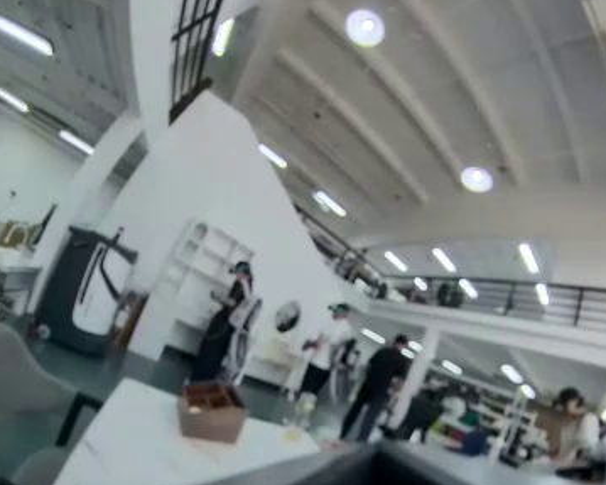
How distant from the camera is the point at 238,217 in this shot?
3962mm

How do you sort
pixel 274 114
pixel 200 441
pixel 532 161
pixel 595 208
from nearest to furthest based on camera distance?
1. pixel 200 441
2. pixel 595 208
3. pixel 532 161
4. pixel 274 114

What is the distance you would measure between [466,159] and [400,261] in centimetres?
484.3

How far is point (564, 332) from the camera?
2218mm

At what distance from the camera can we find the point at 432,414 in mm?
2073

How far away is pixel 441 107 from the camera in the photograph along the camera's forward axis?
4.817m

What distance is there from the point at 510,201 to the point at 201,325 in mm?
6428

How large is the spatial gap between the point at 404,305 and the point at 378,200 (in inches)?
159.44

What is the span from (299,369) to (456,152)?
5876mm

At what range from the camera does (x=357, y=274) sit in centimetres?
691.9

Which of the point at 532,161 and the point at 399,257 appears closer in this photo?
the point at 532,161

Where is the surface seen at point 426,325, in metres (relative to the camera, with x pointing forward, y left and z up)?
(4.461, -2.428, -1.581)

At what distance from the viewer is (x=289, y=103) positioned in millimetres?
6943

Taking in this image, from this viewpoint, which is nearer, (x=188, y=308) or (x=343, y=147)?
(x=188, y=308)

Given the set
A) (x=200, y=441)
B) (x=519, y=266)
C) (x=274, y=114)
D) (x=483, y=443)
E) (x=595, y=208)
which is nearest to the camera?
(x=200, y=441)

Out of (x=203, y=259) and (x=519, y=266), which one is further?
(x=519, y=266)

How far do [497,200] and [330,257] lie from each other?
436.3 cm

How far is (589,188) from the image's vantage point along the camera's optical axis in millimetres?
3166

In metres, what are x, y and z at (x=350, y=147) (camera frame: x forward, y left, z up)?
(7.201, -1.211, 2.666)

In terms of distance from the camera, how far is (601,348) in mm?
1678

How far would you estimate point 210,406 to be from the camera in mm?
598

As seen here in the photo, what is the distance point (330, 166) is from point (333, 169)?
6.35 inches

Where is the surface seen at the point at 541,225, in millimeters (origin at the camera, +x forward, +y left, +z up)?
(3770, -4548, 674)
